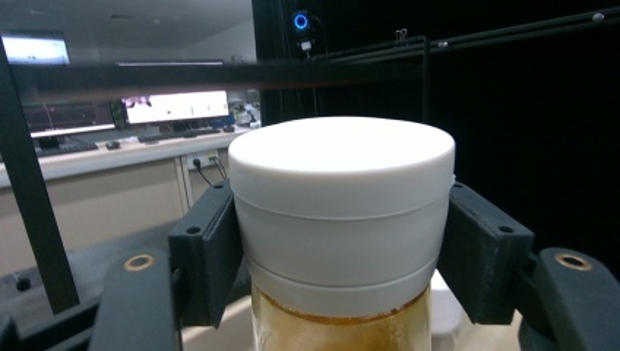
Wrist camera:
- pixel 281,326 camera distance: 0.074 meters
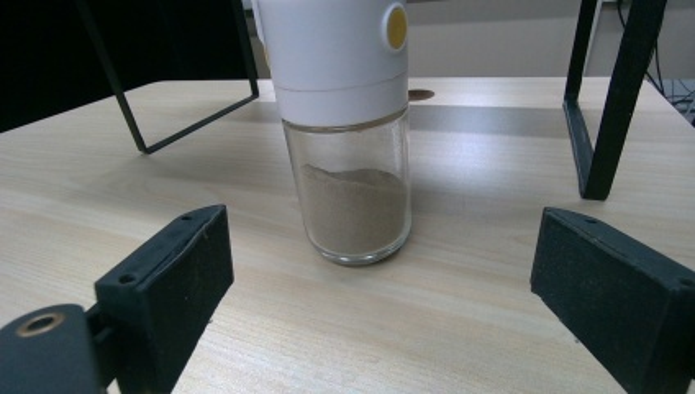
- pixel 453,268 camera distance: 0.234 meters
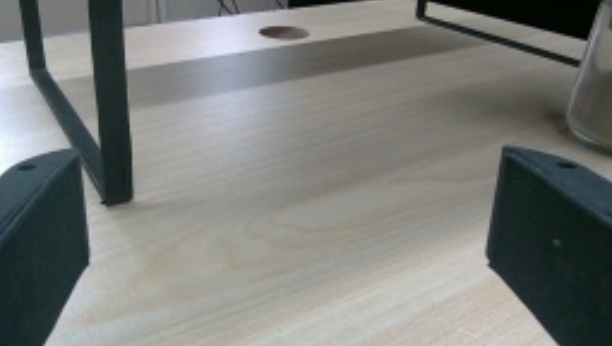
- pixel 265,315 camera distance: 0.223 meters
